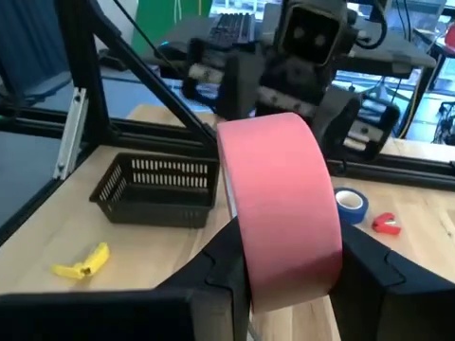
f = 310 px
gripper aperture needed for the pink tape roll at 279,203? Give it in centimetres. 2.6
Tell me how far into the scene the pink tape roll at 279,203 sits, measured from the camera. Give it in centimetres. 7.8
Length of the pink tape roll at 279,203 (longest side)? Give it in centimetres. 5.6
